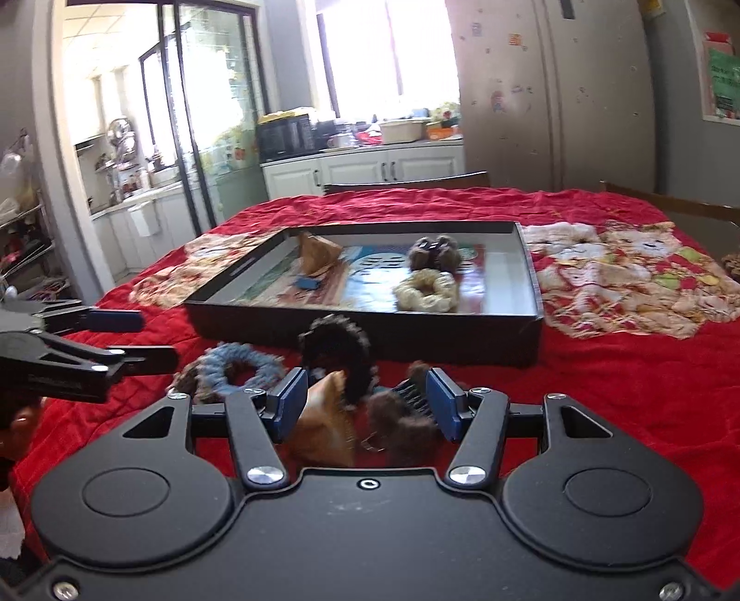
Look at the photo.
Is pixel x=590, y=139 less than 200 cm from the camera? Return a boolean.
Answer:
True
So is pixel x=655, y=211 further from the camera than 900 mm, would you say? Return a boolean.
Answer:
False
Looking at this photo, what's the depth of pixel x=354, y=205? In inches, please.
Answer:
26.6 in.
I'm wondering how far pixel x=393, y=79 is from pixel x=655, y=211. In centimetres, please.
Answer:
211.0 cm.
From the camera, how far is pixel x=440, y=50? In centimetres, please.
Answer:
182.9 cm.
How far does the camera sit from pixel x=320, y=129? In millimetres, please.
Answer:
2038 mm.
